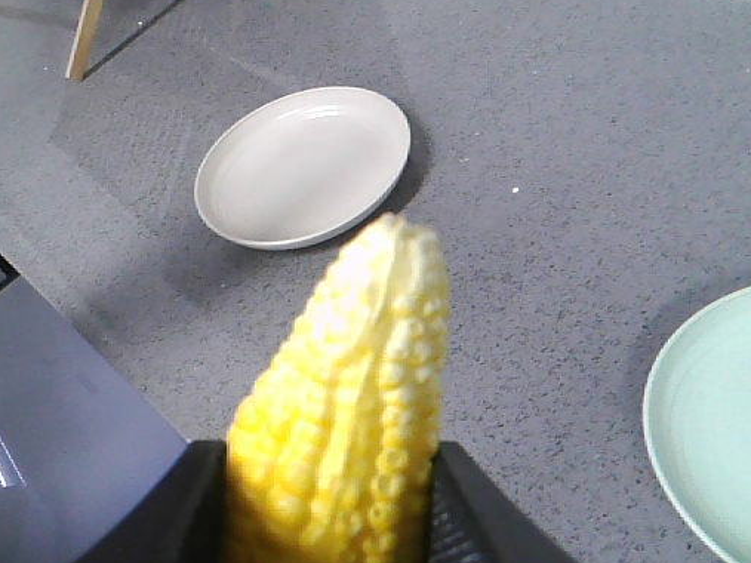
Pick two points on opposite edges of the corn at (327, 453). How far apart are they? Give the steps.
Physical size ≈ 3.0 cm
Opposite edges: (229, 448), (430, 460)
Size in pixels = √((430 - 229)² + (460 - 448)²) = 201 px
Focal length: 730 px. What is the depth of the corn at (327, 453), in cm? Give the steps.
Depth = focal length · physical size / size in pixels = 730 · 3.0 / 201 = 10.9 cm
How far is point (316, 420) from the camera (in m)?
0.103
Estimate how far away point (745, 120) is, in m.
0.556
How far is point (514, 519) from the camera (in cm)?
9.2
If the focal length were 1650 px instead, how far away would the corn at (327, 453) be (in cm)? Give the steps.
Depth = focal length · physical size / size in pixels = 1650 · 3.0 / 201 = 24.6 cm
